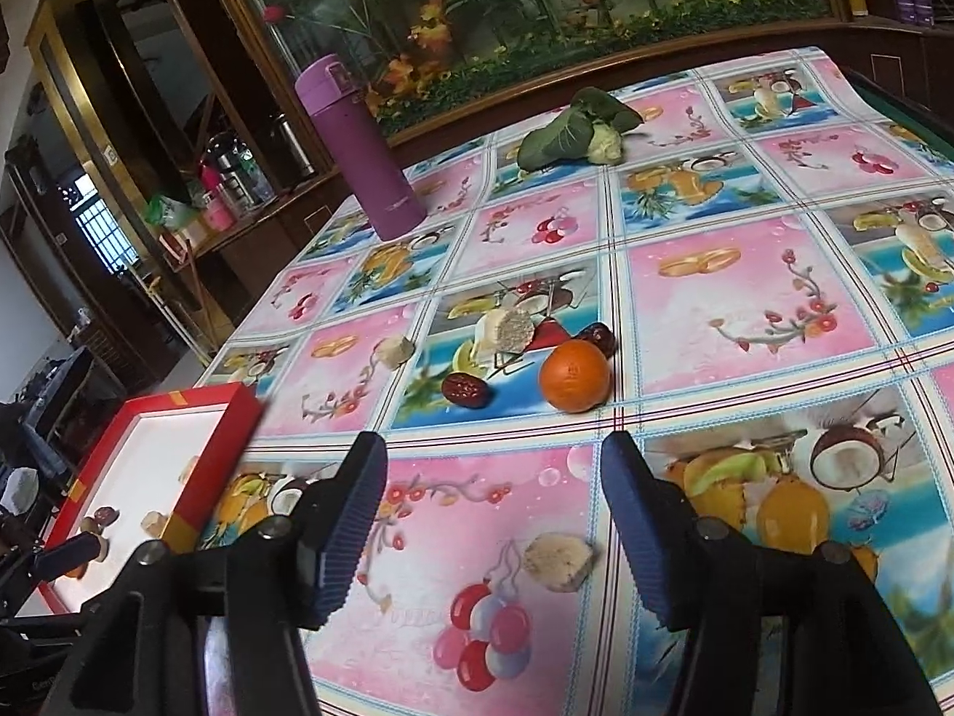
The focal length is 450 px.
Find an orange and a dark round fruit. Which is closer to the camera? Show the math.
Orange: pixel (575, 376), depth ≈ 19.1 cm
Dark round fruit: pixel (462, 389), depth ≈ 23.4 cm
Comparison: 19.1 < 23.4
Answer: orange
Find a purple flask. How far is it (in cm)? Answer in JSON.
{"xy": [329, 94], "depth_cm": 39.4}
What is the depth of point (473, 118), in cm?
122.7
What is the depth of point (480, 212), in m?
0.454
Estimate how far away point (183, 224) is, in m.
1.628
